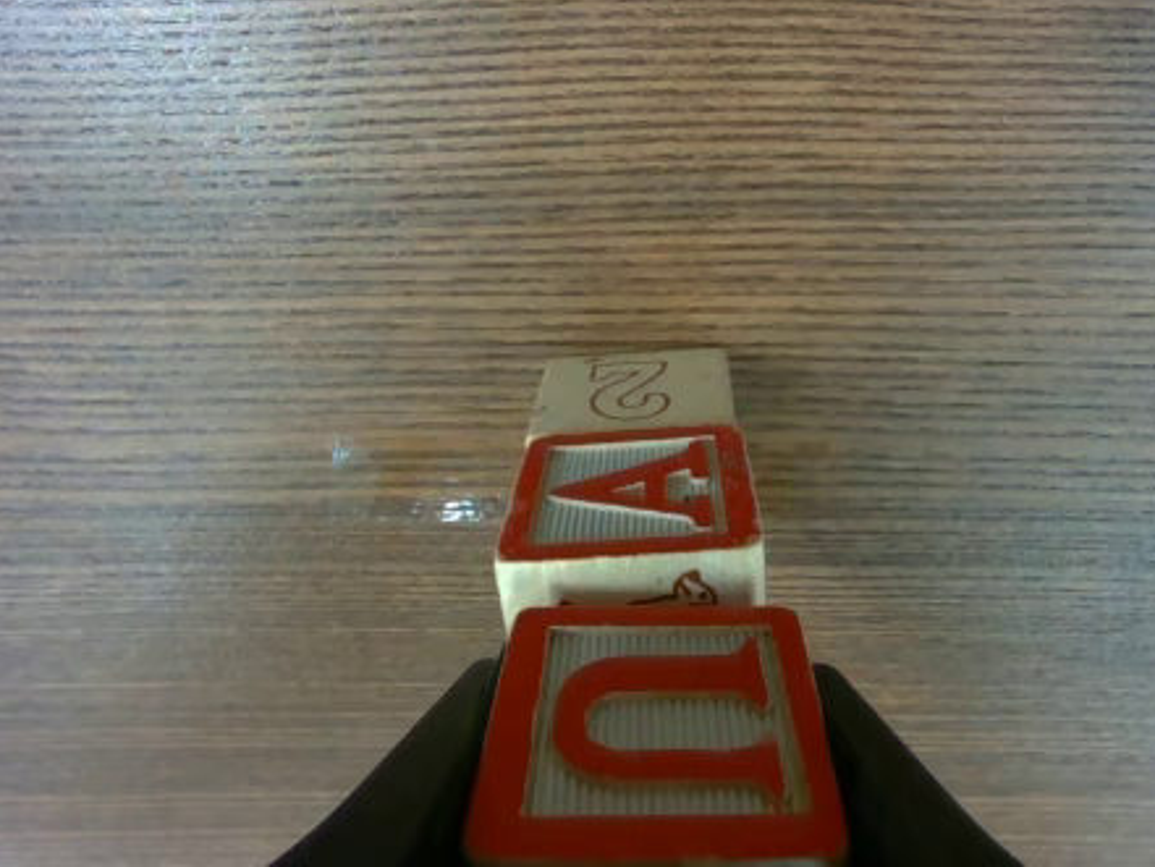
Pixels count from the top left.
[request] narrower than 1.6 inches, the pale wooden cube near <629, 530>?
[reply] yes
